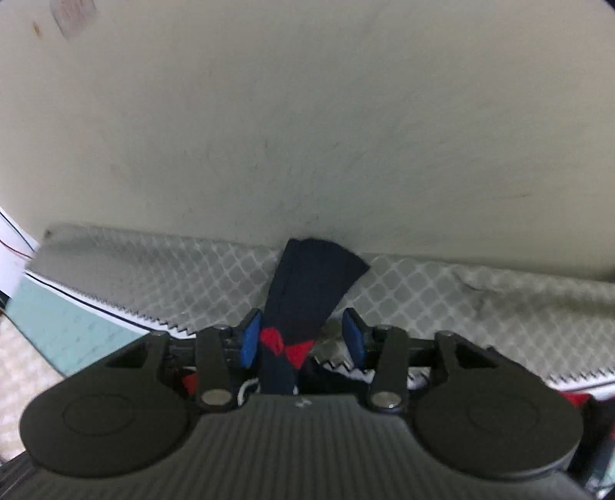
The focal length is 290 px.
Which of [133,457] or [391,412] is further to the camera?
[391,412]

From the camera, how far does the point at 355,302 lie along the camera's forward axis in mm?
164

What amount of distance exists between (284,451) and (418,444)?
2.5cm

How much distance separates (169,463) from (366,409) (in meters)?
0.042

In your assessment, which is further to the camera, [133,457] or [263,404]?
[263,404]

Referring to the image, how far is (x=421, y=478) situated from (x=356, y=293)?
0.434 ft

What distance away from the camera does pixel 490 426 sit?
42 mm

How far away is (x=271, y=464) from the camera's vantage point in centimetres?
3.9

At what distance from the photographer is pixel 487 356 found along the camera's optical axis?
0.234ft

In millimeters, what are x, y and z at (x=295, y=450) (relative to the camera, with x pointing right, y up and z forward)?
(-3, -35, 43)

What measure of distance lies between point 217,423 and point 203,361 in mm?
26

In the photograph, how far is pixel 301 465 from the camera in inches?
1.55

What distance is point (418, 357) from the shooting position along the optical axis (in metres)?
0.086

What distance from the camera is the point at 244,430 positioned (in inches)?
1.85

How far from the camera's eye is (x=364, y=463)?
0.040m

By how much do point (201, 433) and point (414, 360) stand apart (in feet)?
0.228

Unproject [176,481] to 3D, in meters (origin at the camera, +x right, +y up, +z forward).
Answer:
(-0.023, -0.037, 0.032)

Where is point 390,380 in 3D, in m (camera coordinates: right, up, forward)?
(0.019, -0.031, 0.064)

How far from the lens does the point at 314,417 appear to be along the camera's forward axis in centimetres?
5.2
